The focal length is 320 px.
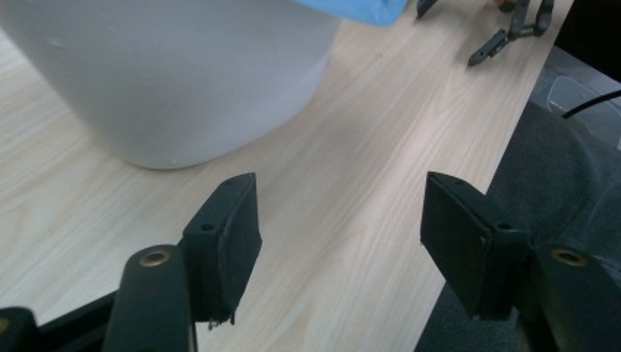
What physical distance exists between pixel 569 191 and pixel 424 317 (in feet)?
0.98

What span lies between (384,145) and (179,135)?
6.51 inches

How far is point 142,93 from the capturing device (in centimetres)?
15.3

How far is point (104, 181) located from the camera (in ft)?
0.71

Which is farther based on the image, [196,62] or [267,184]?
[267,184]

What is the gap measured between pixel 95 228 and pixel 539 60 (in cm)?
46.9

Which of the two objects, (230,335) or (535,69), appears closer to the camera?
(230,335)

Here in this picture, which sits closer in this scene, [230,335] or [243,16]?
[243,16]

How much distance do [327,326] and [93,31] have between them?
0.648ft

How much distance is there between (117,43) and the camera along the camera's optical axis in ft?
0.42

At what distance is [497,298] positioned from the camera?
7.2cm

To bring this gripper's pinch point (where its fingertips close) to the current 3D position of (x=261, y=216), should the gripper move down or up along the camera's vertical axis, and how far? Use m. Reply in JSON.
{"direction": "down", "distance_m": 0.021}

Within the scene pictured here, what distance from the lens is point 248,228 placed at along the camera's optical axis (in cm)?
9.0

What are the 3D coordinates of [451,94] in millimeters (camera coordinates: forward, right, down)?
(316, 141, -82)

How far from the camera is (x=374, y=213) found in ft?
0.80

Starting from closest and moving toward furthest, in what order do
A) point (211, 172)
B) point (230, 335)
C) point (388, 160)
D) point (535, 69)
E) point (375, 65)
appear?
1. point (230, 335)
2. point (211, 172)
3. point (388, 160)
4. point (375, 65)
5. point (535, 69)

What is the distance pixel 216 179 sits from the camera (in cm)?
23.2

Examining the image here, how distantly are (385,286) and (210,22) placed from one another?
193mm

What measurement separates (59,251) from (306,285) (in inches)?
6.09

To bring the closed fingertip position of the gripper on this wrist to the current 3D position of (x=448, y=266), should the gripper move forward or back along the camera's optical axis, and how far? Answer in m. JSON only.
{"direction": "back", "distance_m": 0.027}

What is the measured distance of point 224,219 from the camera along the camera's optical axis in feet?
0.25

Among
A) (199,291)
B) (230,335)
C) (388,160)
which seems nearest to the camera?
(199,291)

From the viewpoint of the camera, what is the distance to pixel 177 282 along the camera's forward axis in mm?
60

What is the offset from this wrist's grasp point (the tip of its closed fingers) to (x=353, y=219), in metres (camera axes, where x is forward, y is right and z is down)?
(0.126, 0.023, 0.025)

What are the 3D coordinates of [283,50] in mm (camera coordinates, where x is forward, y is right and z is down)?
(183, -16, -72)

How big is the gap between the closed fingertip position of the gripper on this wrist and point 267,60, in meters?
0.10

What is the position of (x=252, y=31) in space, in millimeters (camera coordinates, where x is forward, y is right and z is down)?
(155, -28, -71)
